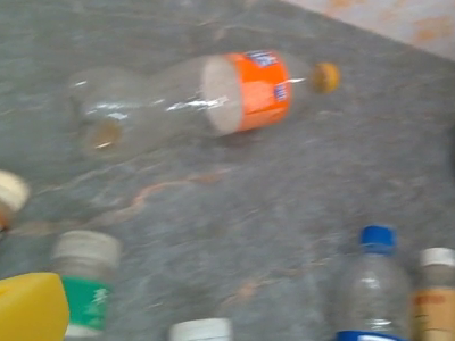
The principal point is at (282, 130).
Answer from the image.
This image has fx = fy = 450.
What move, in cm along the camera axes (x right, y down, z forward), would bring the gripper's fingertips exactly to the green neck label?
Answer: [-11.9, 6.4, 17.4]
Give three numbers, x, y, z, in cm: the position of the white bottle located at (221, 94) relative to the camera, with axes x right, y down, z forward.
Answer: [-5.0, -2.9, 36.5]
